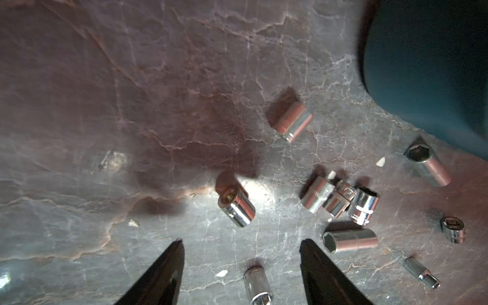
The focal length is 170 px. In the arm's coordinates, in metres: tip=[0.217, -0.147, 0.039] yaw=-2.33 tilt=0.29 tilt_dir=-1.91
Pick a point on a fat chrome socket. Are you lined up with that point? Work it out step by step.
Fat chrome socket: at (236, 206)
Where the gripper would land: (235, 227)
Gap right in the image ≈ 0.000 m
Gap up in the image ≈ 0.016 m
Image right, in the arm's axes = (cos(yaw), sin(yaw)) = (cos(-2.33), sin(-2.33)) = (-0.688, -0.725)
Image up, in the arm's axes = (-sin(yaw), cos(yaw)) = (0.725, -0.688)
Move = gap right * image right + gap up * image up = 0.000 * (-0.688, -0.725) + 0.016 * (0.725, -0.688) = (0.012, -0.011) m
Goal = tip + move = (0.217, -0.147) + (0.012, -0.011) = (0.229, -0.158) m
Length of the move = sqrt(0.012^2 + (-0.011)^2) = 0.016 m
Lined up (within 0.02 m)? 0.016 < 0.02, so yes
